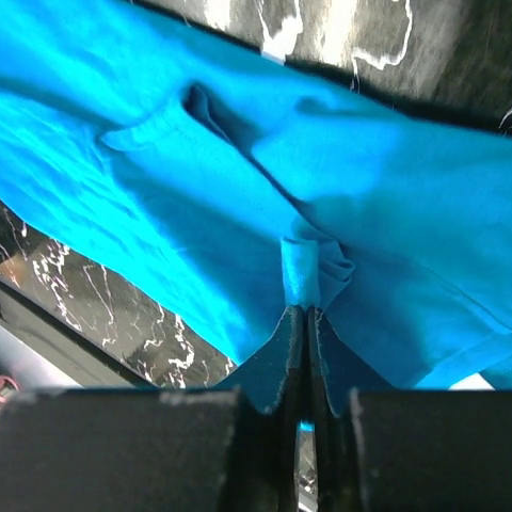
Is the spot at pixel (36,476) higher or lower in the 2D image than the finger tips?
Lower.

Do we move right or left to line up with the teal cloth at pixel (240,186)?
Left.

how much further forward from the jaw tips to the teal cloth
5.7 centimetres.

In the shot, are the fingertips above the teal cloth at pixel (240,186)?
No.

